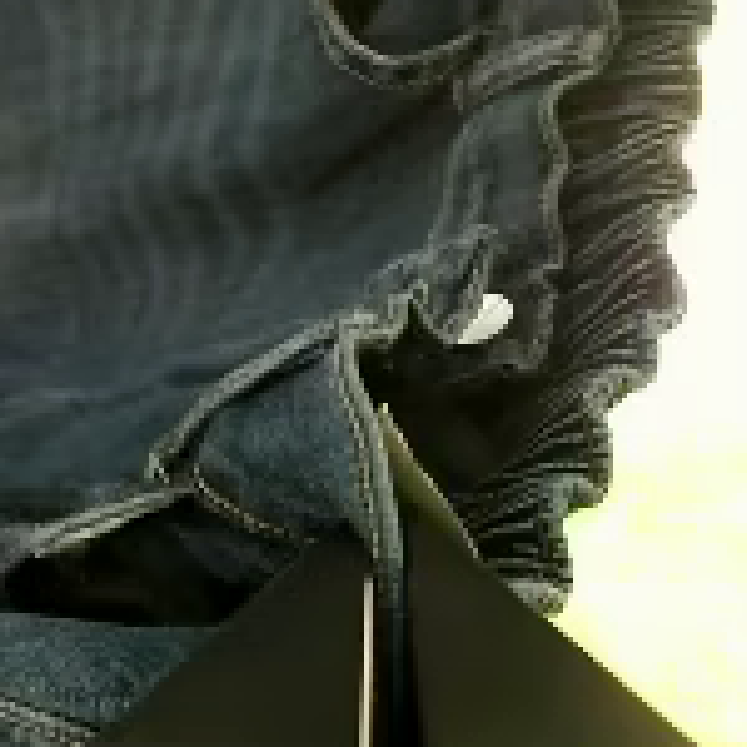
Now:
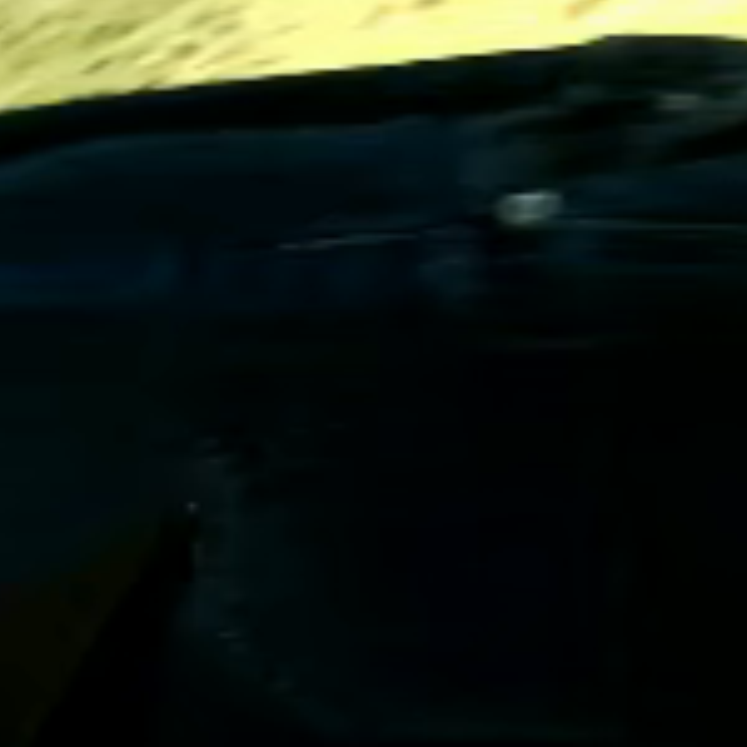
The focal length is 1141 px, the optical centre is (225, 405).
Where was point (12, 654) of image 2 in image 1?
on the gripper
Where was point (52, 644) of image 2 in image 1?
on the gripper
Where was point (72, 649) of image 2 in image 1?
on the gripper
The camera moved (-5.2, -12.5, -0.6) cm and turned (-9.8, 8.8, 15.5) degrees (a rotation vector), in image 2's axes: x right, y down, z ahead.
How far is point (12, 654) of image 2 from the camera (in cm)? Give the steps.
Same point in image 1: it moves with the camera, so can't triangulate
Depth by eye ≈ 11.7 cm
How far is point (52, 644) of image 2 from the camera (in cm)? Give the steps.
Same point in image 1: it moves with the camera, so can't triangulate
Depth by eye ≈ 12.0 cm
